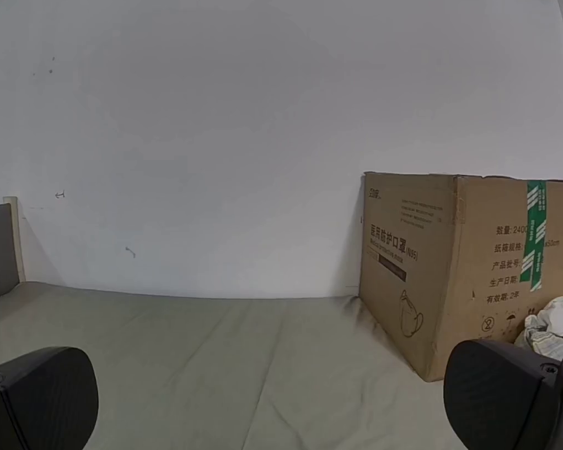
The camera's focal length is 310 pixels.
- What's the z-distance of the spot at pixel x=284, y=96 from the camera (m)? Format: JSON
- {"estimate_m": 1.124}
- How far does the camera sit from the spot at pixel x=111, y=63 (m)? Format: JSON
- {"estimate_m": 1.045}
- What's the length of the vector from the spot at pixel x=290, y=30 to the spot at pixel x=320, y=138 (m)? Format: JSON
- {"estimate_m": 0.458}
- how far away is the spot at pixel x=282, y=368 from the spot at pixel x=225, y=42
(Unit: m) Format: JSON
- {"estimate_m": 1.142}
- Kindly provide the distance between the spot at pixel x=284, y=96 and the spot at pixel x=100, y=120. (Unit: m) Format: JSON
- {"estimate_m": 0.754}
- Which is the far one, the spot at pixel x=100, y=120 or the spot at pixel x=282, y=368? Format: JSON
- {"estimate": "spot at pixel x=100, y=120"}
